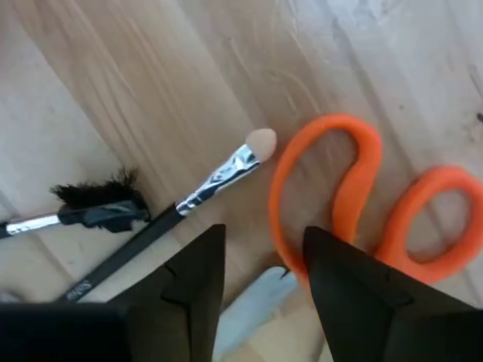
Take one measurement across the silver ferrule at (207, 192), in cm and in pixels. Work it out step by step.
Actual size ≈ 3.1 cm
Endpoints: (182, 216), (253, 152)
Size in the image = √((253 - 182)² + (216 - 152)²) = 96 px
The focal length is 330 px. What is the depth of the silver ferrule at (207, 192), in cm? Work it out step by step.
Depth = focal length × actual size / size in the image = 330 × 3.1 / 96 = 10.7 cm
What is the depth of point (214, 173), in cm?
10.3
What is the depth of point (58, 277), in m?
0.12
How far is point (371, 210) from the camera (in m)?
0.10
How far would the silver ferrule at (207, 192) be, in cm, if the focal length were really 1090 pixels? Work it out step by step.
Depth = focal length × actual size / size in the image = 1090 × 3.1 / 96 = 35.2 cm
